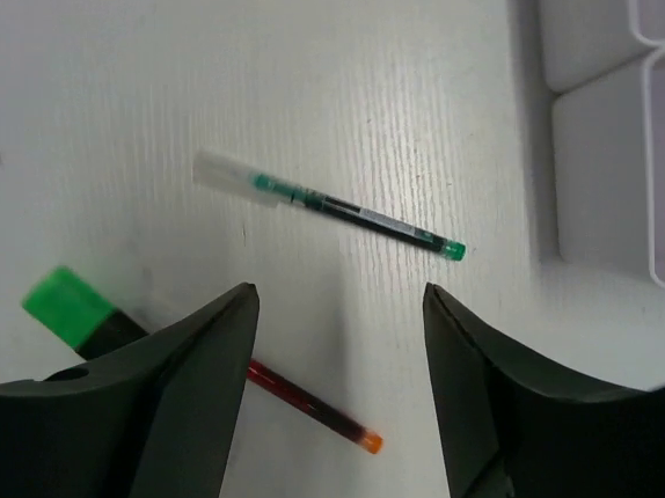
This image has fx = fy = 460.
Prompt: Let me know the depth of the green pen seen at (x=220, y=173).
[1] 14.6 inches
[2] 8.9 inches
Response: 2

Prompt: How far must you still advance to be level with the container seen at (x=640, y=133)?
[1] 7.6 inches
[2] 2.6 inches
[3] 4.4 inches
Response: 2

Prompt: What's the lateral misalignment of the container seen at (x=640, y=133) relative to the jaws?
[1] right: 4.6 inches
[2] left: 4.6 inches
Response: 1

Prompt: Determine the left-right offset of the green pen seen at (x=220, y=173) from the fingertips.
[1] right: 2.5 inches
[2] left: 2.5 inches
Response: 2

